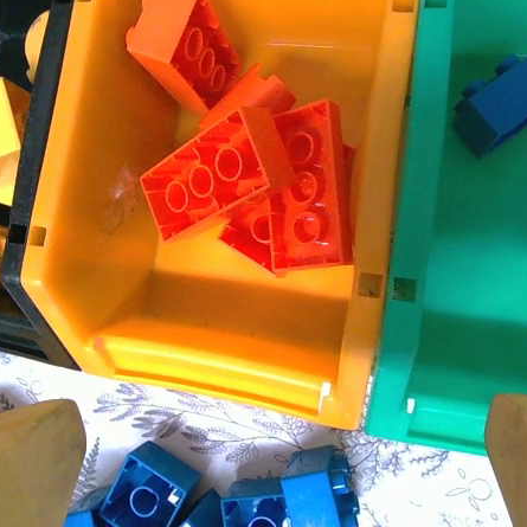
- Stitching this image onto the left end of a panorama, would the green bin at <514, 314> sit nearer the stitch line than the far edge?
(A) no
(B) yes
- B
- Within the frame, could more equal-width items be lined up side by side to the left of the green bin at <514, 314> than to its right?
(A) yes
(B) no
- A
